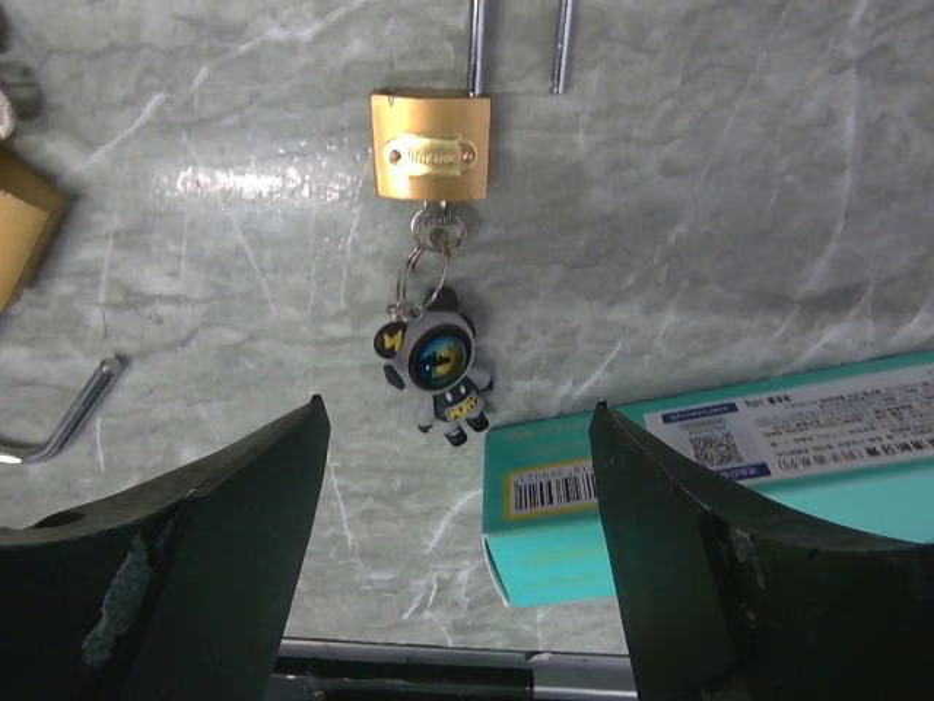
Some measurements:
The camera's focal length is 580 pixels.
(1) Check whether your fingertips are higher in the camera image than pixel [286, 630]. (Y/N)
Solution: Y
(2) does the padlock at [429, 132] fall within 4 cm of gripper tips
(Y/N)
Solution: N
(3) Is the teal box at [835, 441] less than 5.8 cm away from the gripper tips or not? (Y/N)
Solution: N
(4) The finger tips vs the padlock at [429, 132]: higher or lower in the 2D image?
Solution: lower
